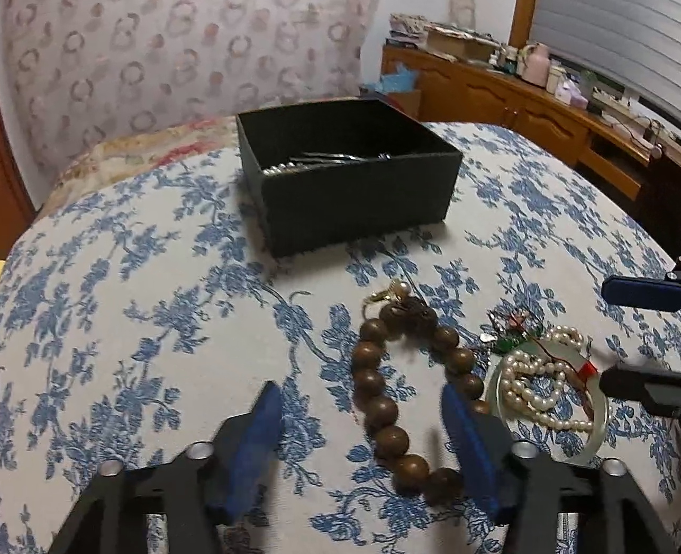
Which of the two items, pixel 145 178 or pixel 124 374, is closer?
pixel 124 374

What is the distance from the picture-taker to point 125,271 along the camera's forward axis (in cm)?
18.7

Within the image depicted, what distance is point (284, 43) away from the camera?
1599 millimetres

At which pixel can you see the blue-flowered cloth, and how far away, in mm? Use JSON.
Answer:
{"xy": [125, 315], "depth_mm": 162}

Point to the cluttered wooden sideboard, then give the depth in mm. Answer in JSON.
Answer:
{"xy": [521, 98], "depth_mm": 1144}

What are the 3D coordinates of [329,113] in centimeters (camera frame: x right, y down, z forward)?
(-1.1, -14.3, 26.1)

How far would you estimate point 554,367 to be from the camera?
0.141 meters

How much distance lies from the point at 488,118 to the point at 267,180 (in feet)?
5.257

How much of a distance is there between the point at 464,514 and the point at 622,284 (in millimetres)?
147

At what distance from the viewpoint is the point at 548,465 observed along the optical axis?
0.194ft

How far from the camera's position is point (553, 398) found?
0.130 metres

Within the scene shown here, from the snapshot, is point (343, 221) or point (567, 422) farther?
point (343, 221)

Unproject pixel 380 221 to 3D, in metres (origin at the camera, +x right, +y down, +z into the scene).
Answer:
(0.026, -0.036, 0.207)

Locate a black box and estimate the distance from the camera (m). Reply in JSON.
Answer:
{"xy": [347, 182], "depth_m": 0.174}

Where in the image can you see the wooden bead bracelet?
(379, 410)

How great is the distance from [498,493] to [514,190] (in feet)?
0.950

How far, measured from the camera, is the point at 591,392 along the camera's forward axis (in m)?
0.126

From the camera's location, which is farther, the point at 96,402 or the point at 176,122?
the point at 176,122

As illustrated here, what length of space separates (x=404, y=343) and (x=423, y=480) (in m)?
0.069

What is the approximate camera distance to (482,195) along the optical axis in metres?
0.264

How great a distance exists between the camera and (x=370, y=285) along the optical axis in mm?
183
